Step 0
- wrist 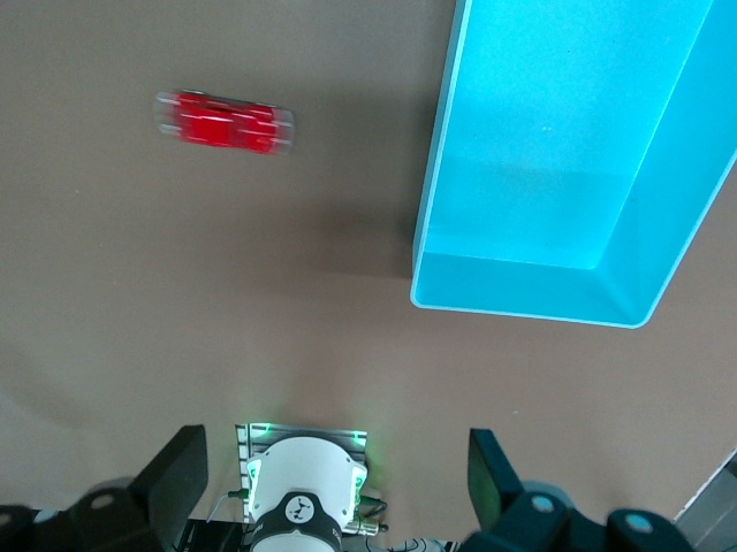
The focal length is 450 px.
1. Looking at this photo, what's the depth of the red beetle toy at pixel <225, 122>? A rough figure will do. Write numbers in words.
forty-two centimetres
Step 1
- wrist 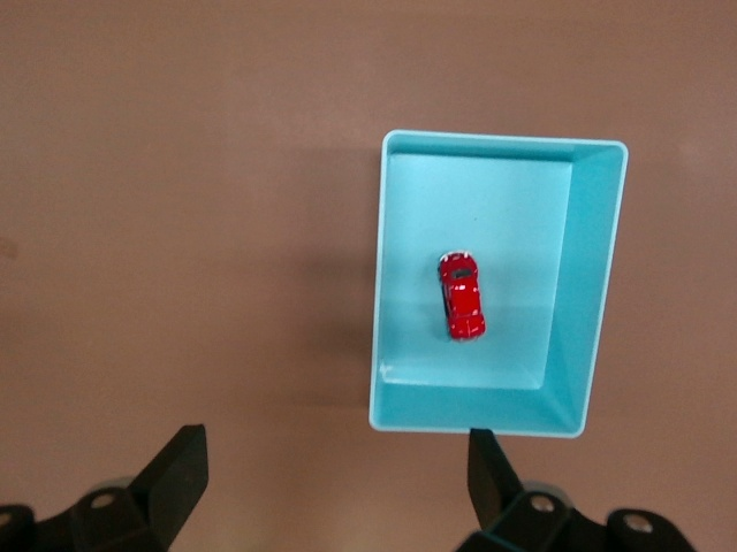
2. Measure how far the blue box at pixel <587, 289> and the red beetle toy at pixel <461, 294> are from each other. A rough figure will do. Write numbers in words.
fourteen centimetres
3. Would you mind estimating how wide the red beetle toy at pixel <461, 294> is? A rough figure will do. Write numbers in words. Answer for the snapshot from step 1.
four centimetres
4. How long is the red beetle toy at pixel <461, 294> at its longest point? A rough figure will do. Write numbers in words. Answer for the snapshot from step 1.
eleven centimetres
